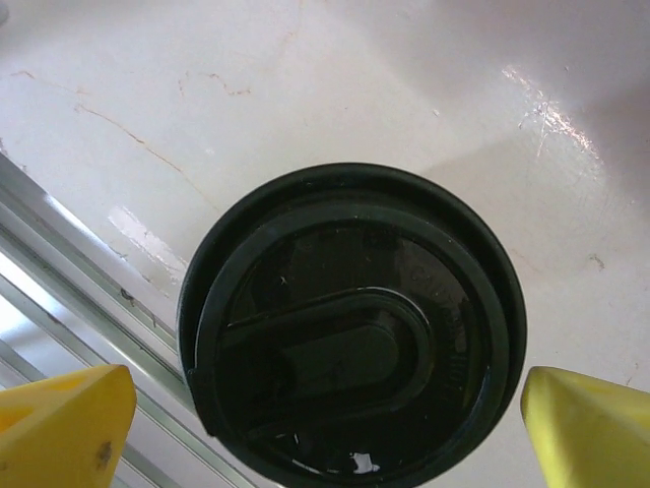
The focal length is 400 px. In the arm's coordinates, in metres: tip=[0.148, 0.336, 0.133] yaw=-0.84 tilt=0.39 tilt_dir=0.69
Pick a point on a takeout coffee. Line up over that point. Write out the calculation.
Takeout coffee: at (350, 330)
Going straight down, the gripper lands at: (327, 365)
Offset right in the image ≈ 0.006 m
Offset up in the image ≈ 0.010 m
Image right, in the arm's axes = (cos(yaw), sin(yaw)) = (cos(-0.84), sin(-0.84)) = (0.667, -0.745)
Image up, in the arm's axes = (-sin(yaw), cos(yaw)) = (0.745, 0.667)
Move = offset right × image right + offset up × image up = 0.006 × (0.667, -0.745) + 0.010 × (0.745, 0.667) = (0.011, 0.002) m
New position = tip + move = (0.148, 0.336) + (0.011, 0.002) = (0.159, 0.338) m
Length of the move = √(0.011² + 0.002²) = 0.011 m
Lined up to begin with (within 0.02 m)? 0.011 < 0.02, so yes
